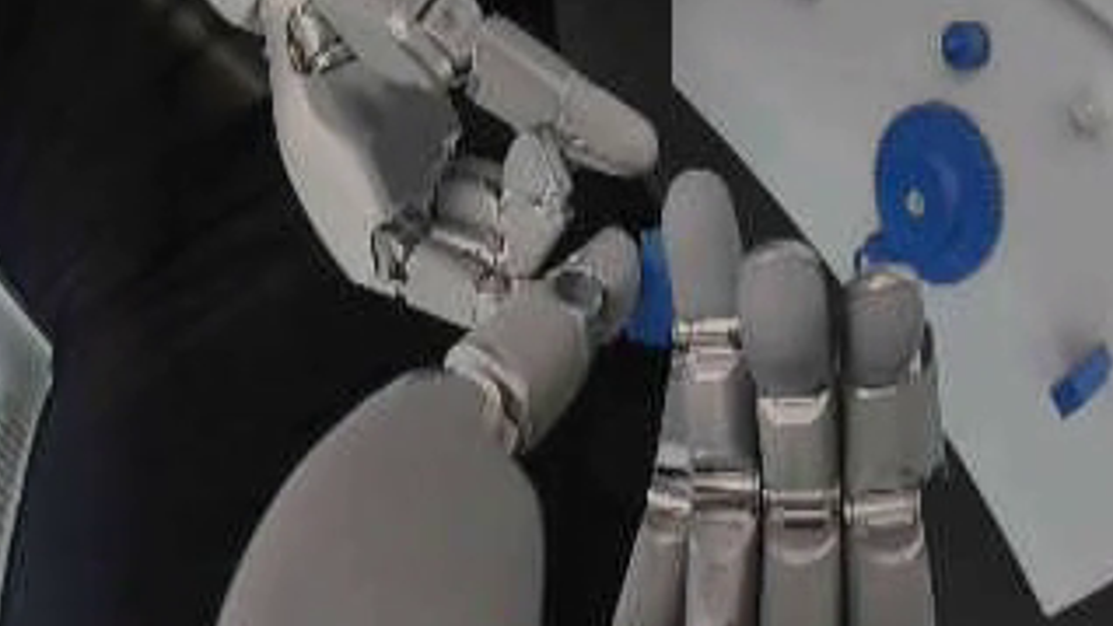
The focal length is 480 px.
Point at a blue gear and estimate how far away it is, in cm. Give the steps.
Location: (936, 173)
Edge pixels: (923, 277), (954, 108)
Apparent size = sqrt((954 - 923)**2 + (277 - 108)**2) = 172 px
Actual size ~ 5.6 cm
Depth = focal length * actual size / apparent size = 480 * 5.6 / 172 = 15.6 cm
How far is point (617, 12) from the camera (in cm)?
42.4
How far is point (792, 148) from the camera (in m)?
0.25
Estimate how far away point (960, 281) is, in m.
0.17
